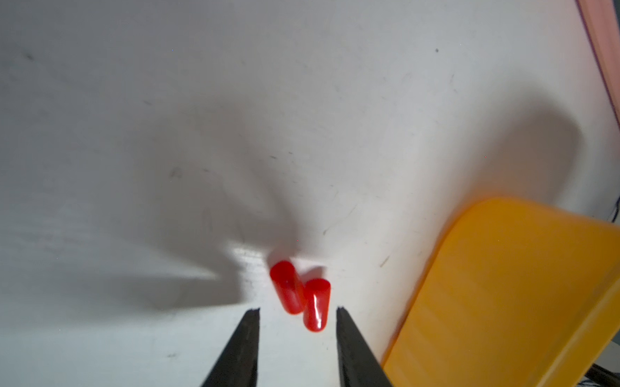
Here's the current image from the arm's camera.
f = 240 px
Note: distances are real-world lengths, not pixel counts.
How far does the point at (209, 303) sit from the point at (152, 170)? 5.5 cm.
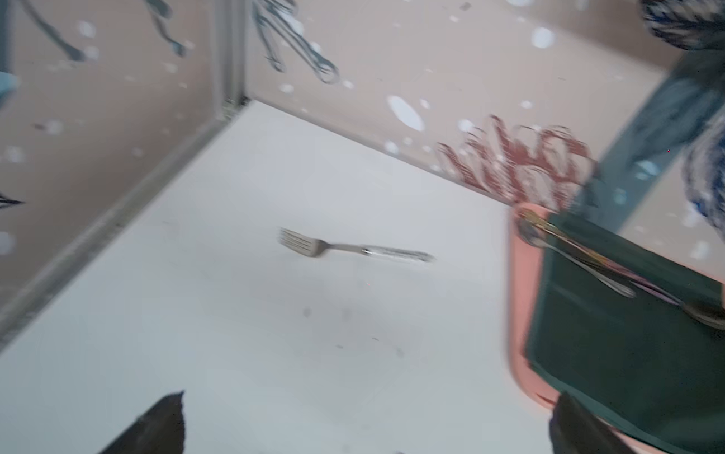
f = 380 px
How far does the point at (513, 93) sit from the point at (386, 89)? 17.0 cm.
